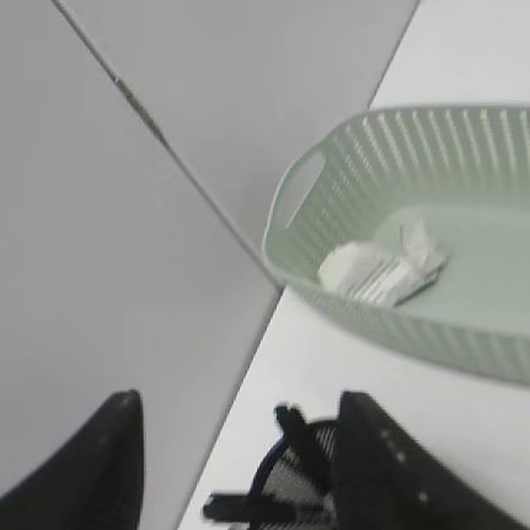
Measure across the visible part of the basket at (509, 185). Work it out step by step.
Physical size ≈ 16.3 cm
Edge pixels: (440, 107), (440, 363)
Size in pixels = 363 - 107 = 256 px
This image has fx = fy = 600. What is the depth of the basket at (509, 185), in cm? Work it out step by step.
Distance from the camera = focal length * physical size / size in pixels = 600 * 16.3 / 256 = 38.2 cm
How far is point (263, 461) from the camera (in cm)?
29.1
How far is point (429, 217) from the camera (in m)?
0.45
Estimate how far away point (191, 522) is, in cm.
39.9
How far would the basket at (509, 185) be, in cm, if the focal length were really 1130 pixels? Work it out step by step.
Distance from the camera = focal length * physical size / size in pixels = 1130 * 16.3 / 256 = 71.9 cm
